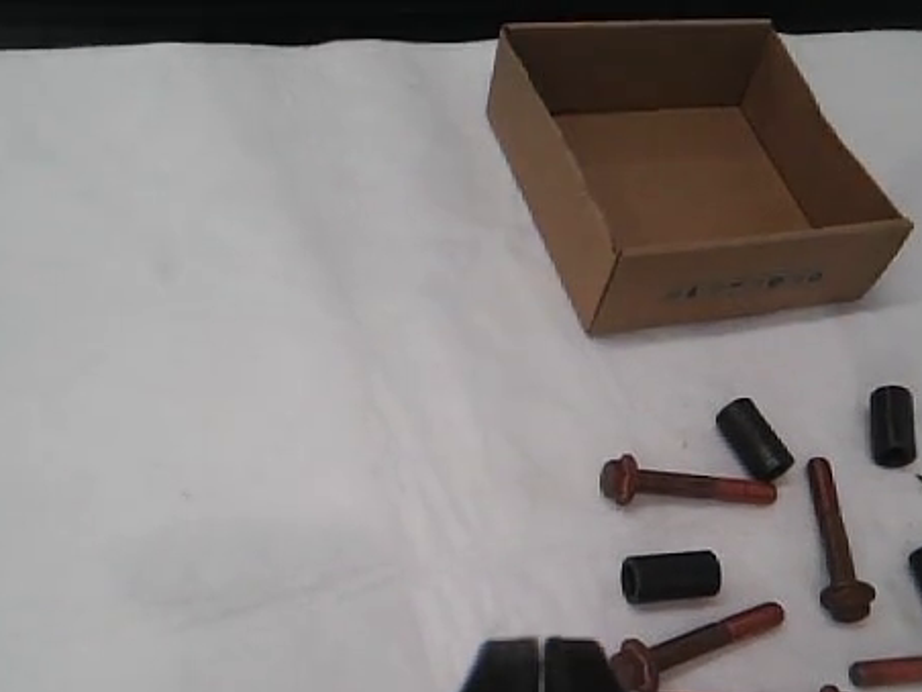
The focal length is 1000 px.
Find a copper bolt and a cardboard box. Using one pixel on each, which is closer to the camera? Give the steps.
Copper bolt: pixel (625, 478), depth ~ 39.0 cm
Cardboard box: pixel (688, 182), depth ~ 51.5 cm
Depths: 39.0 < 51.5
Answer: copper bolt
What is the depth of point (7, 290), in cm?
40.0
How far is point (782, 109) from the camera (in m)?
0.522
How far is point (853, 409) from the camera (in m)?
0.455
